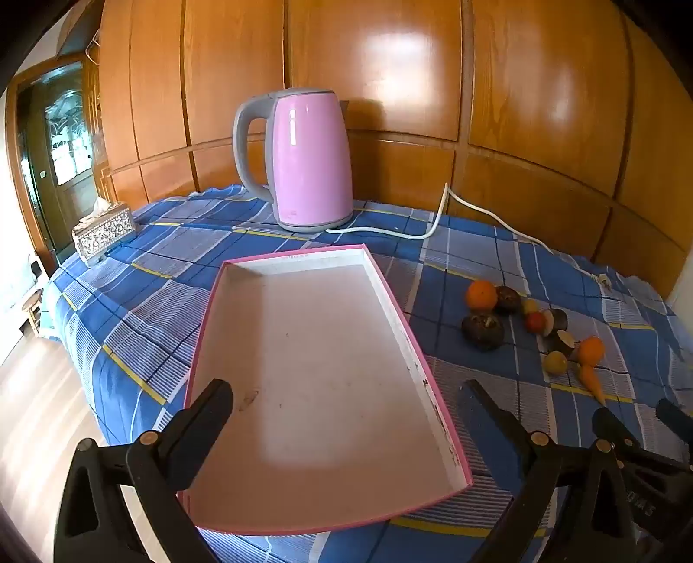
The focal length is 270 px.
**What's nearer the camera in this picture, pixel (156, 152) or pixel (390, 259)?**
Pixel (390, 259) sits closer.

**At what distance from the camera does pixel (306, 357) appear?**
Somewhere near 23.5cm.

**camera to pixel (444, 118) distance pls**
Pixel (444, 118) sits about 39.5cm away.

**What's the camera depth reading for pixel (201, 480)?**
About 14.1cm from the camera.

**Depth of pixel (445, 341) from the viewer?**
Pixel (445, 341) sits about 25.4cm away.

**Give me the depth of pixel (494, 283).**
Around 33.3cm.

